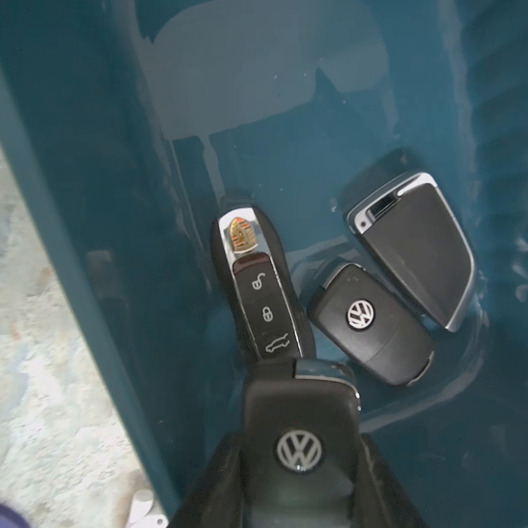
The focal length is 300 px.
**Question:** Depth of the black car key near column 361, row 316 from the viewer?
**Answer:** Roughly 12.8 centimeters.

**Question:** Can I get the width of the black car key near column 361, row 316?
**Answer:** Roughly 3.2 centimeters.

